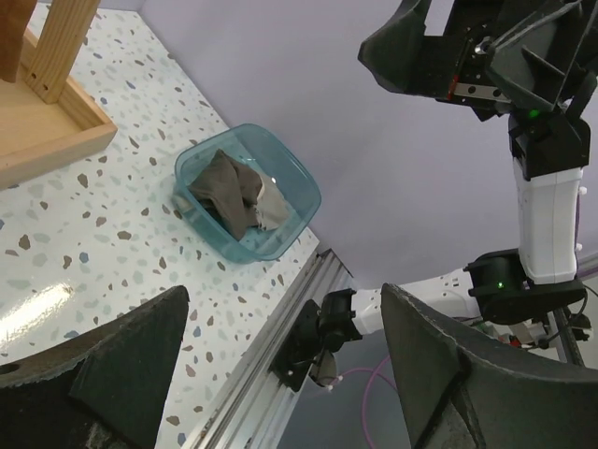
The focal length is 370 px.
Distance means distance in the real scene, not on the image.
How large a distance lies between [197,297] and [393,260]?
0.507 metres

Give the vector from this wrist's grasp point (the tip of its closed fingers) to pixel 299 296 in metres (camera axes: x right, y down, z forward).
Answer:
(-0.004, 0.122, 0.630)

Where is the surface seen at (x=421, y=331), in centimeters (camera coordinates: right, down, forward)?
(3.2, 2.8, 9.8)

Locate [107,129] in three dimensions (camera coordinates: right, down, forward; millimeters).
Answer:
(-304, -151, 558)

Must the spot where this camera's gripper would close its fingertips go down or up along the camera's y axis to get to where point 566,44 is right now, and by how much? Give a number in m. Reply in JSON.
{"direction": "up", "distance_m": 0.147}

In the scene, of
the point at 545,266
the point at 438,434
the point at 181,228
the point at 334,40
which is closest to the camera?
the point at 438,434

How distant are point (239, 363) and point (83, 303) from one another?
25.1 centimetres

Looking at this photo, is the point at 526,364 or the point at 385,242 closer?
the point at 526,364

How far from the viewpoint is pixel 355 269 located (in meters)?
0.960

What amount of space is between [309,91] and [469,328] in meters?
0.785

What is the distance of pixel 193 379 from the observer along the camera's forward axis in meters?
0.521

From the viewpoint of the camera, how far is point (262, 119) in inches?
34.31

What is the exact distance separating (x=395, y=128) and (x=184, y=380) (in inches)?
24.44

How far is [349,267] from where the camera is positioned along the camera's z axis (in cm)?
96.2

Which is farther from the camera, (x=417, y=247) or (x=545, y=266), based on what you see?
(x=417, y=247)

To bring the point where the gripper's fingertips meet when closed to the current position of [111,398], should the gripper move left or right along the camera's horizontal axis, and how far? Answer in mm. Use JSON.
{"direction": "left", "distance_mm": 38}

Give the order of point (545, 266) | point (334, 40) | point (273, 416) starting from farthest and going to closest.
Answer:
point (334, 40) > point (273, 416) > point (545, 266)

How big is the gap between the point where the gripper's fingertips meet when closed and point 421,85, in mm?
245

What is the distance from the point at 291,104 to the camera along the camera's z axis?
83.2 centimetres

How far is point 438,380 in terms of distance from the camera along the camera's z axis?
87 mm

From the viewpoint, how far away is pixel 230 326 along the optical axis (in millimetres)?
613

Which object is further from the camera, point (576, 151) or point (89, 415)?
point (576, 151)

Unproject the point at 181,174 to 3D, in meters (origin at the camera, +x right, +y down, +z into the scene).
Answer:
(-0.204, -0.088, 0.602)

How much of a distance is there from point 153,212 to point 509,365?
622 millimetres

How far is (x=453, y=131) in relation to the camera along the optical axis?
2.433ft

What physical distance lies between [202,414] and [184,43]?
31.27 inches

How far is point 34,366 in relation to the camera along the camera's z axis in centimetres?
7.2
